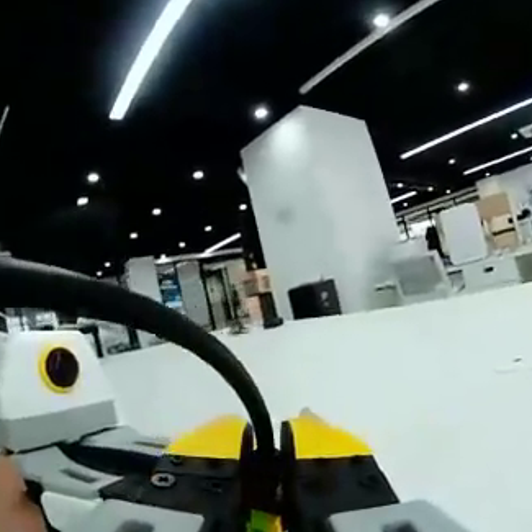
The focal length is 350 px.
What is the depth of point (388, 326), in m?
0.847
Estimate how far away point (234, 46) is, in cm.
255.6
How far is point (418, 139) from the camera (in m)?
4.957
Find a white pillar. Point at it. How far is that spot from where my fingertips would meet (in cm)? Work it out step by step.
Where the fingertips would meet: at (293, 394), depth ≈ 12.8 cm
White pillar: at (323, 213), depth ≈ 303.0 cm
Forward = object depth − fingertip depth = 303.0 − 12.8 = 290.2 cm
Right of the fingertips ≈ 51.0 cm
Down from the fingertips ≈ -40.5 cm
Distance = √(forward² + right² + down²) = √(290.2² + 51.0² + (-40.5)²) = 297.4 cm
